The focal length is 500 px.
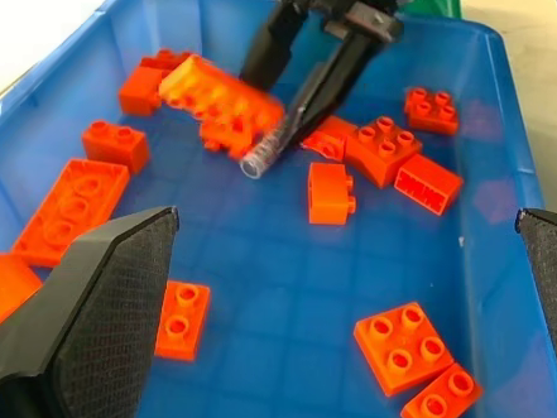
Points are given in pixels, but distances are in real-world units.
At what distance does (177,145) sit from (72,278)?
0.741ft

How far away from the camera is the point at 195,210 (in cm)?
25.8

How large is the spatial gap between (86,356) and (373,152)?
220mm

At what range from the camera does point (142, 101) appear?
30.2cm

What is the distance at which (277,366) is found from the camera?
20.3 centimetres

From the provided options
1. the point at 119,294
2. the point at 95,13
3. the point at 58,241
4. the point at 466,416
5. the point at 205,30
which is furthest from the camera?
the point at 205,30

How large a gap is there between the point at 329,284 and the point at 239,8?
18.6 centimetres

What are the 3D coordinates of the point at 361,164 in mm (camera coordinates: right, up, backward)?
(46, 25, -275)

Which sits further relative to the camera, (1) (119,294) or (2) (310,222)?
(2) (310,222)

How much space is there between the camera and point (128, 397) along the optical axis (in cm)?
7.7

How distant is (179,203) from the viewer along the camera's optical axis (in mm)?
260

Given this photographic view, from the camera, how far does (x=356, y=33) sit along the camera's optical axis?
9.72 inches

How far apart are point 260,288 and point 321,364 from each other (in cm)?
4.4

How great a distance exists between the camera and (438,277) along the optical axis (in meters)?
0.234

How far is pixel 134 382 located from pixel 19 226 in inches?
6.97

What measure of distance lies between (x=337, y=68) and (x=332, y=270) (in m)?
0.105

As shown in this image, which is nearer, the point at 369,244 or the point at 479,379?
the point at 479,379

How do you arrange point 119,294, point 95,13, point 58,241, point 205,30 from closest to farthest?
point 119,294 < point 58,241 < point 95,13 < point 205,30

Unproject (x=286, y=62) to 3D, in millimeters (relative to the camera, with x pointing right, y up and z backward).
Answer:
(4, 86, -290)

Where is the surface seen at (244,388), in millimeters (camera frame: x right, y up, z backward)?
(-13, -70, -197)

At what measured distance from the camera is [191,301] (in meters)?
0.209

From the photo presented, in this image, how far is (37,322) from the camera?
0.063 meters

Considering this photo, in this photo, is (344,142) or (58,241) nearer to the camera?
(58,241)
